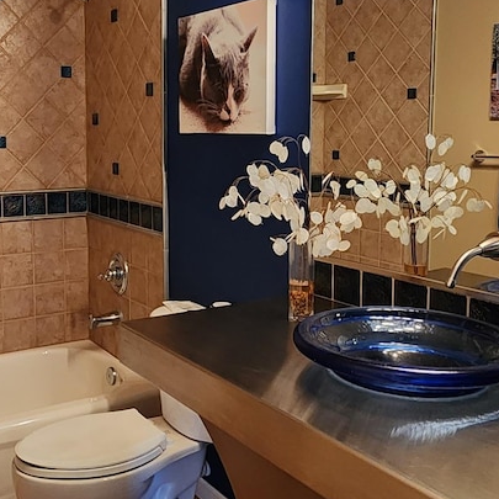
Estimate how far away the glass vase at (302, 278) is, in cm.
172.0
